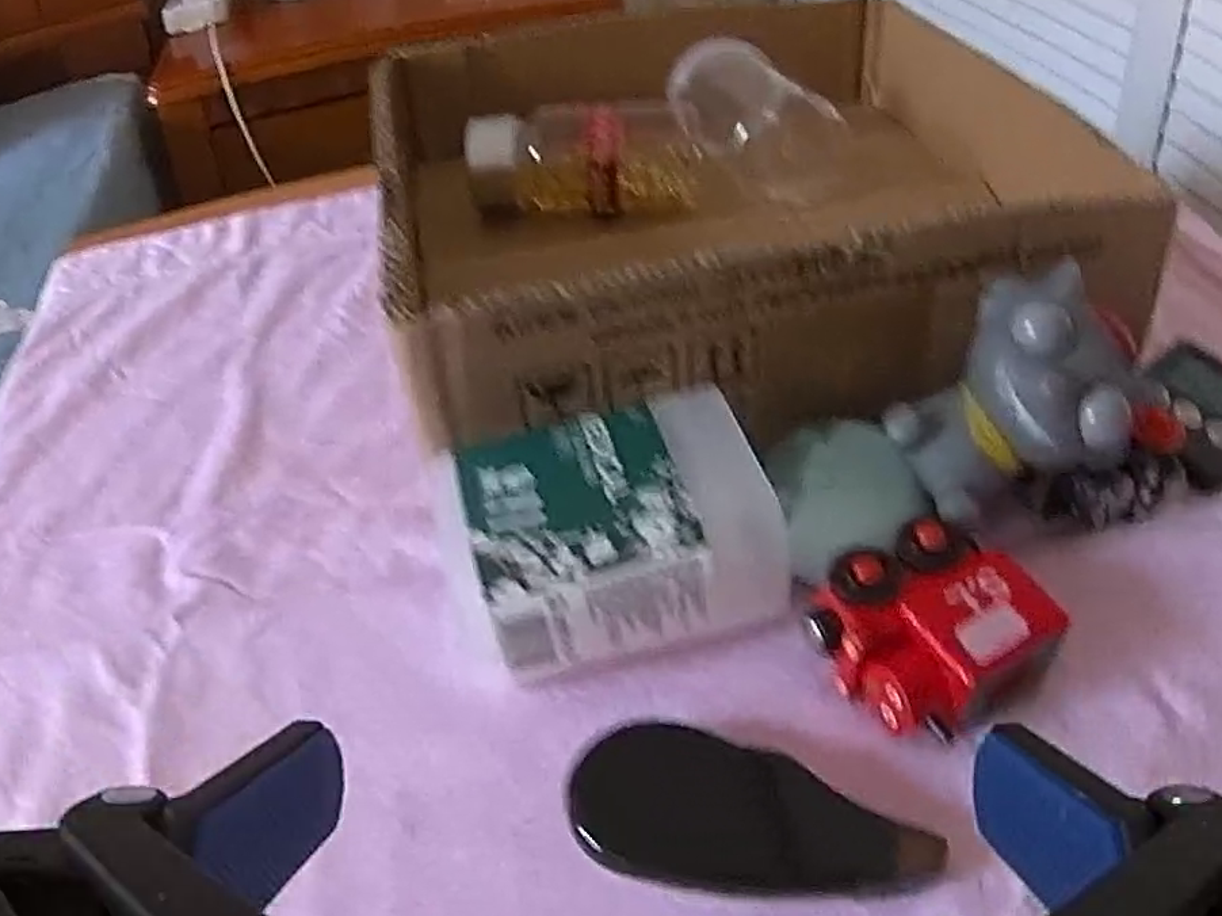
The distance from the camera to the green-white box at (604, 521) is 24.4 centimetres.
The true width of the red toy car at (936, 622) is 5.5 centimetres.
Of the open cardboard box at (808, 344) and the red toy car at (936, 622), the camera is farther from the open cardboard box.
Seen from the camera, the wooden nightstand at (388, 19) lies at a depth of 88.9 centimetres.
